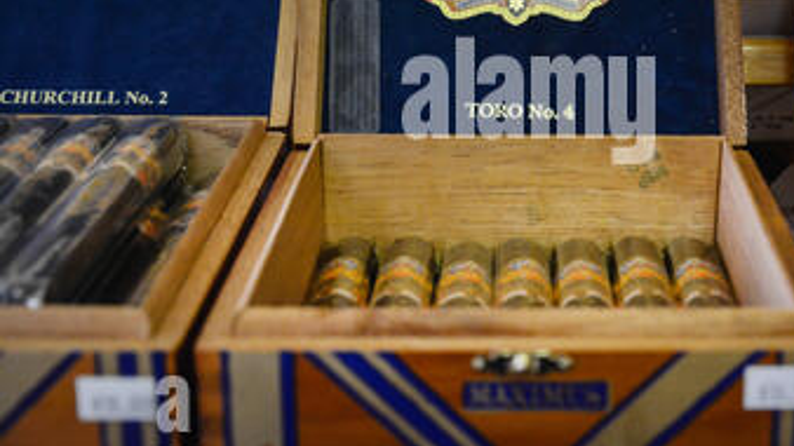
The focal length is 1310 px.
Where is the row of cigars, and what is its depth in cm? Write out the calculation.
Location: (522, 275)
Edges: (315, 275), (729, 280)
Size in the image = √((729 - 315)² + (280 - 275)²) = 414 px
Actual size ≈ 16.9 cm
Distance = focal length · actual size / size in the image = 1310 · 16.9 / 414 = 53.5 cm
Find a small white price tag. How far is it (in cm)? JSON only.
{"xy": [785, 388], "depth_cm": 43.0}
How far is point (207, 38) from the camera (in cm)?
59.7
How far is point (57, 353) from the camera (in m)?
0.425
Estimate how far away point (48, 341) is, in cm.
42.8
